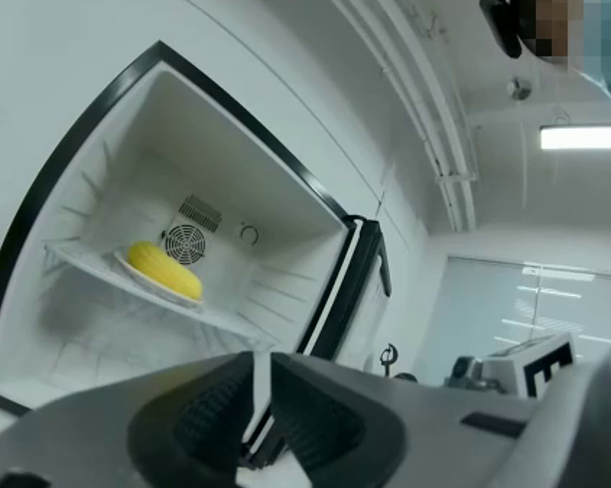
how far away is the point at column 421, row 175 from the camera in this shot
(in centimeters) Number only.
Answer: 238.9
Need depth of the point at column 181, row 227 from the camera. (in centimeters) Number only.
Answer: 37.9
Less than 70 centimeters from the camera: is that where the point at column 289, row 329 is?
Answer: Yes
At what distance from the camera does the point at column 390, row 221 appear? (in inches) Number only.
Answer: 77.8
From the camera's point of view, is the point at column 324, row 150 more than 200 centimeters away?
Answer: No
